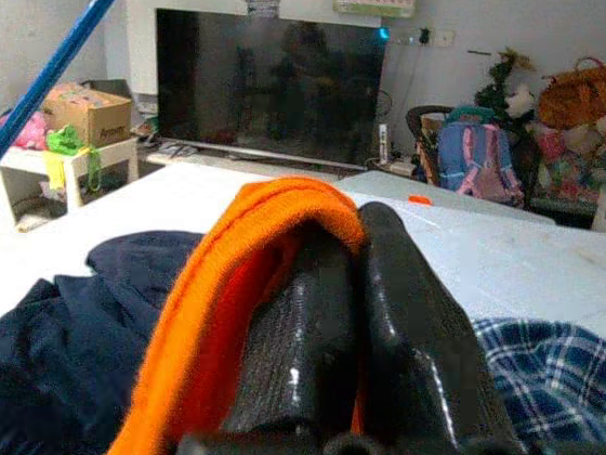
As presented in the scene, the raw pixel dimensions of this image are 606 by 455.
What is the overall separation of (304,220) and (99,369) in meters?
0.23

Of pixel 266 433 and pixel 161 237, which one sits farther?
pixel 161 237

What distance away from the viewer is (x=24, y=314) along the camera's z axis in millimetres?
288

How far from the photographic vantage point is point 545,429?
7.44 inches

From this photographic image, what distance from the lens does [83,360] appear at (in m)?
0.26

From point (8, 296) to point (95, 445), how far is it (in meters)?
0.23

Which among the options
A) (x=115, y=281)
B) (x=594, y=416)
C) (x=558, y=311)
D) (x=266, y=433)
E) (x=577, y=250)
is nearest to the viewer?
(x=266, y=433)

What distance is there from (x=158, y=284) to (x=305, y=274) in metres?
0.29

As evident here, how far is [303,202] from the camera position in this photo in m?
0.07

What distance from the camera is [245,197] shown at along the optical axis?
0.07 meters

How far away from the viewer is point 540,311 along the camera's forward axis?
1.535 ft

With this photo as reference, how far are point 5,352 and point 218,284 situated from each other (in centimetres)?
25.7

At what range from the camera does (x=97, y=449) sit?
0.23 metres

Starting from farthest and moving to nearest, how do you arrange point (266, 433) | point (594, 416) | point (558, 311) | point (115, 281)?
1. point (558, 311)
2. point (115, 281)
3. point (594, 416)
4. point (266, 433)

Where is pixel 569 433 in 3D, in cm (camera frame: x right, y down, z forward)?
(11.1, 8.6, 18.7)

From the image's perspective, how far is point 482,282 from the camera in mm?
511

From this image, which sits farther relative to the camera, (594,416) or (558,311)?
(558,311)

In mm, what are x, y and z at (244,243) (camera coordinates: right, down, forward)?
(-9, 2, 65)

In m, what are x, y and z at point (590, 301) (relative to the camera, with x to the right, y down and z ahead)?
(0.323, 0.083, 0.498)

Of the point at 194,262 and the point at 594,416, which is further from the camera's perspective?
the point at 594,416

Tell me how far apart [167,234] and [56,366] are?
0.18 metres

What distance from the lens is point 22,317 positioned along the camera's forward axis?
0.28 meters
